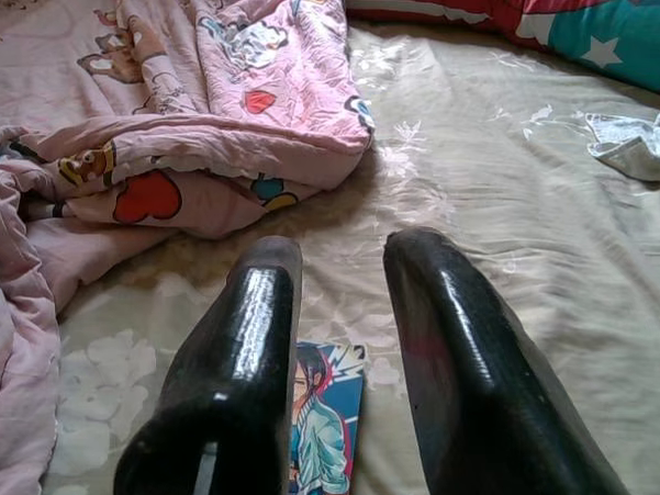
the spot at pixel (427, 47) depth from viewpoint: 83.1 centimeters
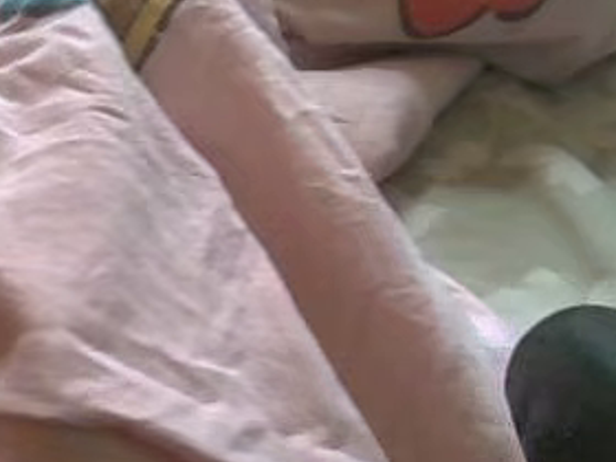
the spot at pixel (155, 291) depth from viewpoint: 21.1 centimeters
